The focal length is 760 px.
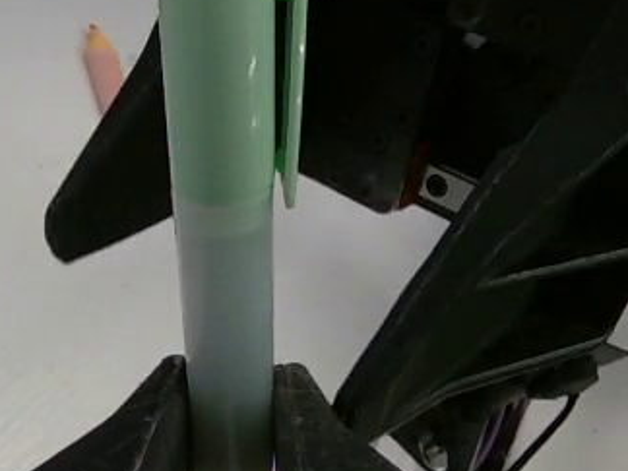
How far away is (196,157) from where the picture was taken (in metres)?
0.089

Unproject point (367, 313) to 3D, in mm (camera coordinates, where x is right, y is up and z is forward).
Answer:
(42, -62, 605)

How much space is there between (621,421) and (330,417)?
2.479 ft

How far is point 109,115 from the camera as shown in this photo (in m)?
0.155

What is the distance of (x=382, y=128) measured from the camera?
191mm

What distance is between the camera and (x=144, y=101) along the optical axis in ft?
0.508

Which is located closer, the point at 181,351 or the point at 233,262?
the point at 233,262

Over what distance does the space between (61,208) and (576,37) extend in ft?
0.348

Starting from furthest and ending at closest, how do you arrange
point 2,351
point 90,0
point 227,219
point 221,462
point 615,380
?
point 615,380, point 90,0, point 2,351, point 221,462, point 227,219

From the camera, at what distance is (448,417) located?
1.947 ft

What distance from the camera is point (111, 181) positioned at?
155 millimetres

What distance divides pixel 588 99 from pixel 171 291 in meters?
0.387

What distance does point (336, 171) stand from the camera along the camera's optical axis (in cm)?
20.3

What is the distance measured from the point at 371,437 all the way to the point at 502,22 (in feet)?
0.294

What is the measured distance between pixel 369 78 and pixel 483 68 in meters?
0.027

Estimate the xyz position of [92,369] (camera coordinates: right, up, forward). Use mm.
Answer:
(-126, -76, 418)

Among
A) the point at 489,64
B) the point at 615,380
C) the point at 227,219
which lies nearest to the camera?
the point at 227,219

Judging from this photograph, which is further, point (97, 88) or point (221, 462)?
point (97, 88)

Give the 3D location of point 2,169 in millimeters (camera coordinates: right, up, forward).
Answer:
(-188, 40, 449)

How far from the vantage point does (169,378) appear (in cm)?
12.3

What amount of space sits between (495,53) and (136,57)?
0.448m

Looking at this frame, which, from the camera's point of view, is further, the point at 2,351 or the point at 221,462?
the point at 2,351

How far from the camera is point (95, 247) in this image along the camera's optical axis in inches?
6.29
